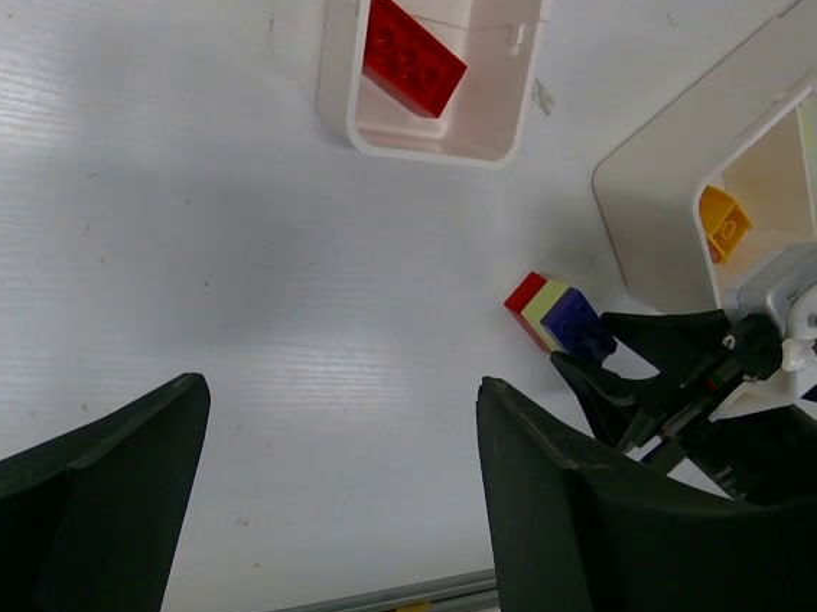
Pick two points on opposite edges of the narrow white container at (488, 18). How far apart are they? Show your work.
Actual span ~ 10.6 cm
Opposite edges: (322, 50), (533, 72)
Apparent span = sqrt((533 - 322)**2 + (72 - 50)**2) = 212 px
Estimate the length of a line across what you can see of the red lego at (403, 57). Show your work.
Actual span ~ 3.5 cm
Opposite edges: (379, 86), (426, 31)
Apparent span = sqrt((426 - 379)**2 + (86 - 31)**2) = 72 px
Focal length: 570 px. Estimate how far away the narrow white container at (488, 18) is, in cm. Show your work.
Depth = focal length * actual span / apparent span = 570 * 10.6 / 212 = 28.5 cm
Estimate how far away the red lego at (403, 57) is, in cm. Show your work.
Depth = focal length * actual span / apparent span = 570 * 3.5 / 72 = 27.7 cm
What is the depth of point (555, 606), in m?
0.09
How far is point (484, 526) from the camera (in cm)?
47.7
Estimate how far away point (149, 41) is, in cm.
26.2
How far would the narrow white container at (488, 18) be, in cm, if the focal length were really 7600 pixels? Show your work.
Depth = focal length * actual span / apparent span = 7600 * 10.6 / 212 = 380.0 cm
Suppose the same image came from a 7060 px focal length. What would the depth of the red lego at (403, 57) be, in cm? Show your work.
Depth = focal length * actual span / apparent span = 7060 * 3.5 / 72 = 343.2 cm
